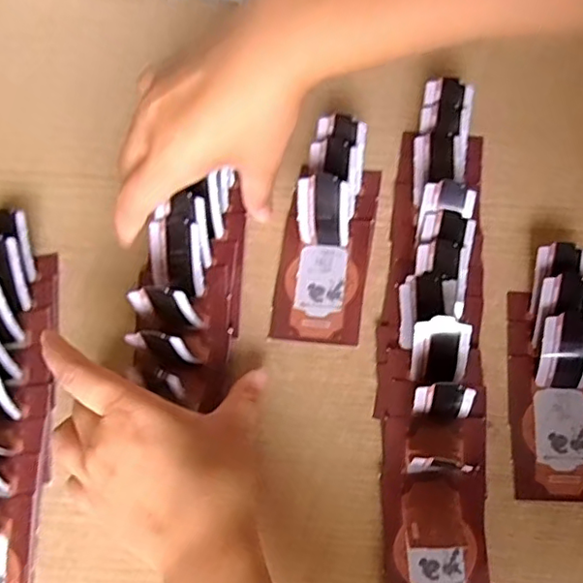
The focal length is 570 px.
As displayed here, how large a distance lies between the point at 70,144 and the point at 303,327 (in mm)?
212

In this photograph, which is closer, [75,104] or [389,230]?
[389,230]

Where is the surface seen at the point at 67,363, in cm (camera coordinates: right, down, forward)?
(-10.5, 3.8, 29.0)

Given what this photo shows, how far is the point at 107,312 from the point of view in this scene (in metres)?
0.379

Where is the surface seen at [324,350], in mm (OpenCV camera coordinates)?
(21, 37, 344)

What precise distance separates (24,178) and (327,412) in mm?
260

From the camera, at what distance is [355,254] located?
0.364 metres

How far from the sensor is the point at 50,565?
314 mm

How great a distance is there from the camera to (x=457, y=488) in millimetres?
288

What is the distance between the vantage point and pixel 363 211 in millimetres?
378

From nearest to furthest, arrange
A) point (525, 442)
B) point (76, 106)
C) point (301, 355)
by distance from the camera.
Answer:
point (525, 442)
point (301, 355)
point (76, 106)

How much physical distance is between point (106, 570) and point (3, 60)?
368 millimetres

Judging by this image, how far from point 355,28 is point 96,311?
0.222 meters

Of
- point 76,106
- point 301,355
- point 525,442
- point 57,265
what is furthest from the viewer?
point 76,106

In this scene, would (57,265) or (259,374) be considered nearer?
(259,374)

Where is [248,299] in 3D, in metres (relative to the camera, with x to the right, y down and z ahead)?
(-0.024, 0.008, 0.364)

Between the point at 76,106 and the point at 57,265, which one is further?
the point at 76,106

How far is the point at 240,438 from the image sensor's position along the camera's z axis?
0.286 m

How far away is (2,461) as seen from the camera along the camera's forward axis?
0.335 m

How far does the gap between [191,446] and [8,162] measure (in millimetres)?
269

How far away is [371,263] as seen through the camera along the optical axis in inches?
14.27

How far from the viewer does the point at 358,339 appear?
344 millimetres

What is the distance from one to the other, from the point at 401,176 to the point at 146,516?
257 mm
